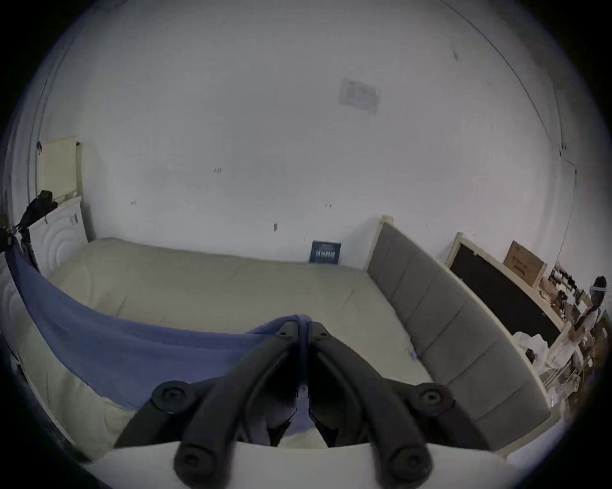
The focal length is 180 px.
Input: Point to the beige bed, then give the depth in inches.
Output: (215, 290), 27.3 in
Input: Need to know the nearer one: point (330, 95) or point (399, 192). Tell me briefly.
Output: point (330, 95)
